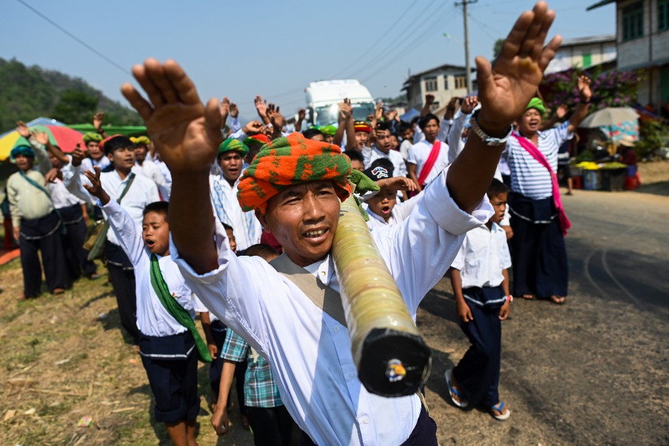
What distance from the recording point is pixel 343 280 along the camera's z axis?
1.29m

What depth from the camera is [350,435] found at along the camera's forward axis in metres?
1.56

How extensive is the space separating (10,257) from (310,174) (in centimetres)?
1197

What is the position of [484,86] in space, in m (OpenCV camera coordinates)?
(0.37, -0.34, 1.21)

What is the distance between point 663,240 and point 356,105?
28.3 feet

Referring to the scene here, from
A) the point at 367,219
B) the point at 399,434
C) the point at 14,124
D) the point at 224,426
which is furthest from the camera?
the point at 14,124

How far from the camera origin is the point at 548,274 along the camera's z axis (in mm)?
5629

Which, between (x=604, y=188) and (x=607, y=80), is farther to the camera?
(x=607, y=80)

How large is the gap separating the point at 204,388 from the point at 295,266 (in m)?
3.28

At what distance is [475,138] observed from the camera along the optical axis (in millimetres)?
1326

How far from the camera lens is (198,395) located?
434cm

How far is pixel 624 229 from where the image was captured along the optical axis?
28.2 ft

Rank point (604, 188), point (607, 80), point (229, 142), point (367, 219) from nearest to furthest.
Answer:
point (367, 219), point (229, 142), point (604, 188), point (607, 80)

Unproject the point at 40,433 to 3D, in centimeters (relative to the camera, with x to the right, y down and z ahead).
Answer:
(-243, 174, 402)

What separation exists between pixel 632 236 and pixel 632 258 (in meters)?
1.49

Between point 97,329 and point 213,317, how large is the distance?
3.29 metres

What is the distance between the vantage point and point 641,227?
8.67 meters

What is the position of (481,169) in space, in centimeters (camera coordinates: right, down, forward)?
(41, -15, 136)

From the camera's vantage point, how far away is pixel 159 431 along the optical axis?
3.93m

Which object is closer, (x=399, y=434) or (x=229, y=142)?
(x=399, y=434)

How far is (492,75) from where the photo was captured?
1235mm

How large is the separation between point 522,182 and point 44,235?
7064mm

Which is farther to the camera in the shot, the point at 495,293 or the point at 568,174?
the point at 568,174
